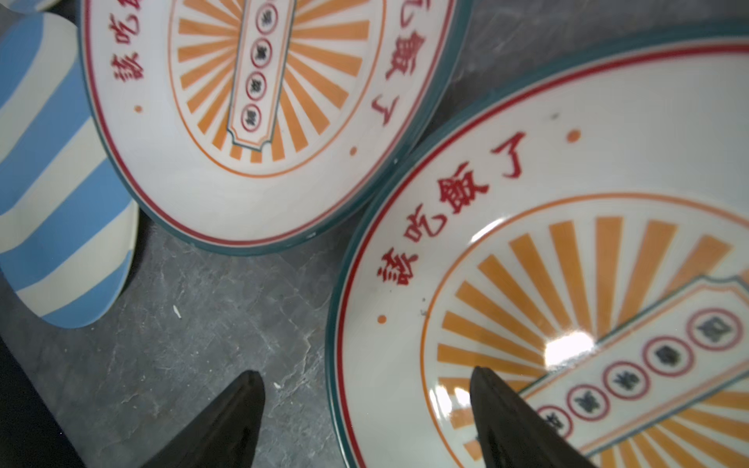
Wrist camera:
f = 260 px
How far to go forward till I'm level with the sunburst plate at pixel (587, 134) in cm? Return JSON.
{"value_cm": 2.9}
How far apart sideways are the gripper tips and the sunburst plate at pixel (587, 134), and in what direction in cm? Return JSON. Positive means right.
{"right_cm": 7.2}
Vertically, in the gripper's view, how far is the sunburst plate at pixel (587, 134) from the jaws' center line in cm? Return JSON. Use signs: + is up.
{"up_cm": 7.7}
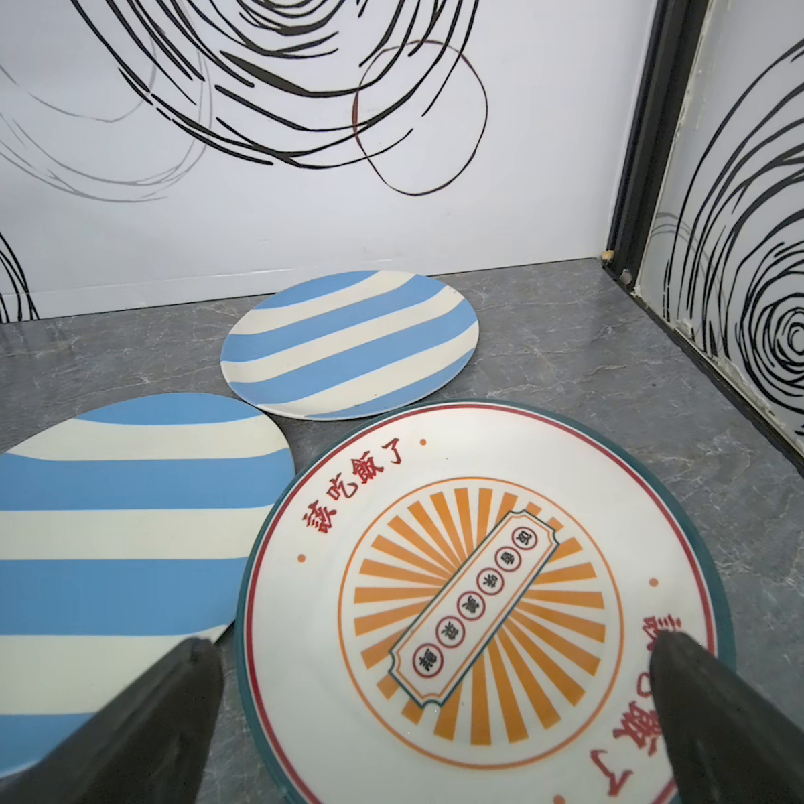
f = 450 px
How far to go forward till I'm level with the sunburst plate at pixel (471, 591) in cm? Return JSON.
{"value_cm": 8.8}
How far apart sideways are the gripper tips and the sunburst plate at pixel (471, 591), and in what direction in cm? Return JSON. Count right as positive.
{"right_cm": 1.6}
